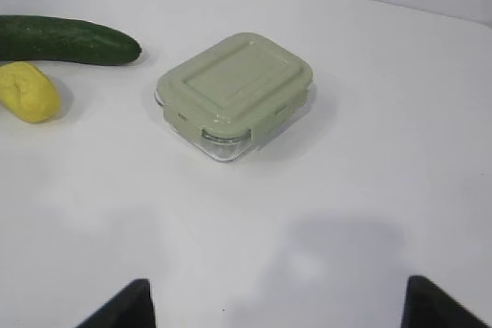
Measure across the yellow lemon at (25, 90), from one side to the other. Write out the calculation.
Physical span ≈ 4.3 cm
Edges: (8, 108), (42, 74)
Span in pixels = √((42 - 8)² + (108 - 74)²) = 48 px
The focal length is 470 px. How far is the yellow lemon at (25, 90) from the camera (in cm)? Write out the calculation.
Distance = focal length × physical span / span in pixels = 470 × 4.3 / 48 = 42.1 cm
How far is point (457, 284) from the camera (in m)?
0.40
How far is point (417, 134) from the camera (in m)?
0.51
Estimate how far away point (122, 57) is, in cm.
50.2
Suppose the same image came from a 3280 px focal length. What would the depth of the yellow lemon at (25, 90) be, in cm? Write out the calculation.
Distance = focal length × physical span / span in pixels = 3280 × 4.3 / 48 = 293.8 cm
